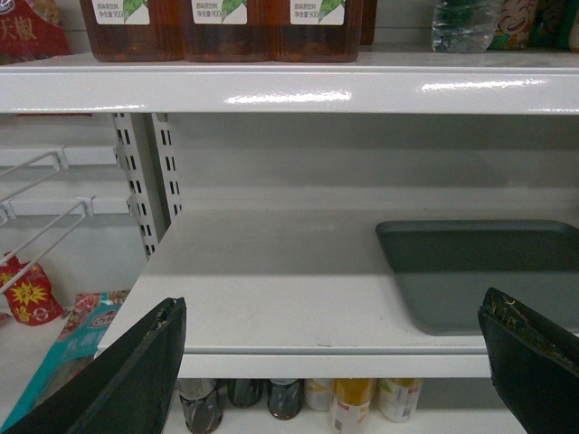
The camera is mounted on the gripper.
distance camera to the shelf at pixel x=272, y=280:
51.6 centimeters
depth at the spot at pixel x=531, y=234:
61.7 centimeters
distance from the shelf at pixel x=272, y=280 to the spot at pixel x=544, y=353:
44.9 centimeters
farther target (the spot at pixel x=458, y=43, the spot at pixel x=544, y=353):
the spot at pixel x=458, y=43
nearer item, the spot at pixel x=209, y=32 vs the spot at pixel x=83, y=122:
the spot at pixel x=209, y=32
